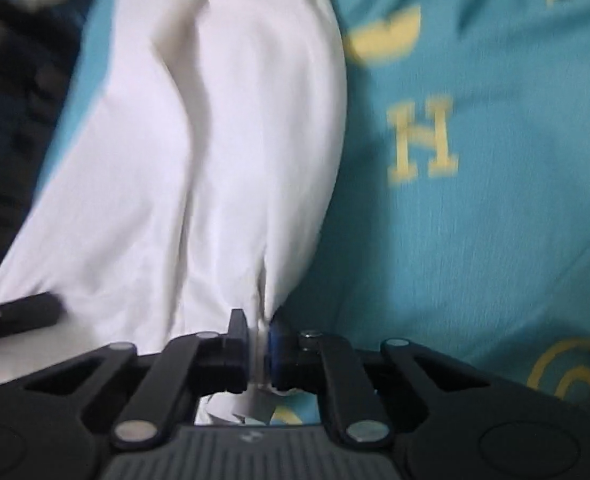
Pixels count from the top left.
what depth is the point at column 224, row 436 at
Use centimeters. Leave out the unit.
5.8
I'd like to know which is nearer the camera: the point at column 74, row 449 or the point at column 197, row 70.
point at column 74, row 449
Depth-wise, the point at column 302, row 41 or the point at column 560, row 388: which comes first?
point at column 560, row 388
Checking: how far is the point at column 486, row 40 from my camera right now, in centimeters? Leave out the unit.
20.4
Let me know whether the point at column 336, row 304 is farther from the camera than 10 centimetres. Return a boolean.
True
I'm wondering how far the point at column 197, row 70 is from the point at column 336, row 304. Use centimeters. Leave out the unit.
21.4
